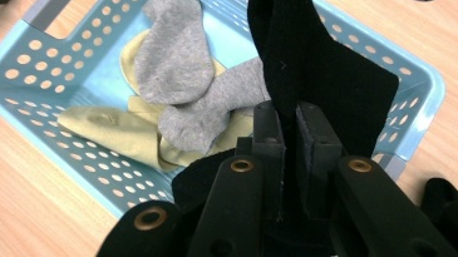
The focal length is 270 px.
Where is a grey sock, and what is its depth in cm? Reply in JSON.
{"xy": [175, 69], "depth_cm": 26.0}
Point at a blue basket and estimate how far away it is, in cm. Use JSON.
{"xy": [57, 73], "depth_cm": 25.6}
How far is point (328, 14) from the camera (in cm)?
20.4
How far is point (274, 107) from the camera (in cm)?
10.9
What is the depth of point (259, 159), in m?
0.075
